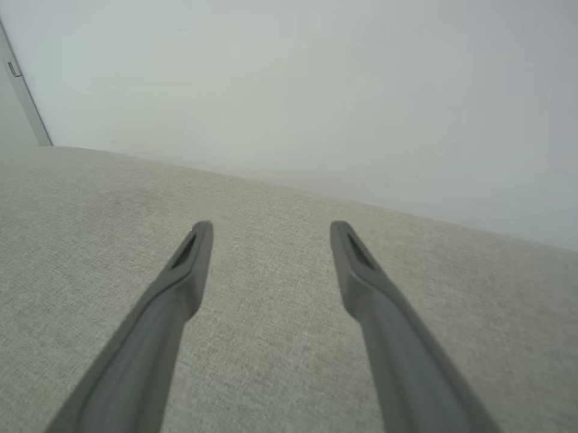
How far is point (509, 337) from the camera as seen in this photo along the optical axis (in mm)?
190

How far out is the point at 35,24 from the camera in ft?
1.97

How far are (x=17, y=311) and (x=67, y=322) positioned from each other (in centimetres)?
4.2

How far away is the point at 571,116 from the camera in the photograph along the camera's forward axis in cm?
36.2

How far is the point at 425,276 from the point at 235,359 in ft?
0.51

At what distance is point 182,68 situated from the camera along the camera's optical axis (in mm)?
520

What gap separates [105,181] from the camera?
357mm

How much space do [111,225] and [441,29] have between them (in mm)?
442

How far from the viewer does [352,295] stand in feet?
0.28

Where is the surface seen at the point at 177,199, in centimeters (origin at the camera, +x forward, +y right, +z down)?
(32.0, -12.4, -1.9)

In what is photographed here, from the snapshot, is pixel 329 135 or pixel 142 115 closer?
pixel 329 135

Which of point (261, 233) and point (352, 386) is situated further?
point (261, 233)

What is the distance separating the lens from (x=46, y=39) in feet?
2.00

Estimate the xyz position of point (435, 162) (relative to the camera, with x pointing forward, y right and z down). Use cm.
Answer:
(44.7, 21.5, -8.1)

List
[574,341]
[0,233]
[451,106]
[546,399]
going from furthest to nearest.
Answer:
[451,106] → [0,233] → [574,341] → [546,399]

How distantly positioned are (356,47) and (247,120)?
21.3 cm

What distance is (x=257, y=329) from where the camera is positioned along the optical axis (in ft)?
0.61

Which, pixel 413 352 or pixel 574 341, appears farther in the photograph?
pixel 574 341

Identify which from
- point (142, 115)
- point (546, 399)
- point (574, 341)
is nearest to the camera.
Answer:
point (546, 399)

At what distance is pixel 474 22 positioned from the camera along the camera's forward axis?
0.35 m

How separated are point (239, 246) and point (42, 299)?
150mm

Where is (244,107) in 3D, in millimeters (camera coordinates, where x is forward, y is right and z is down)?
(513, -79, -194)

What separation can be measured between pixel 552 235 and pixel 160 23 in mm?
713
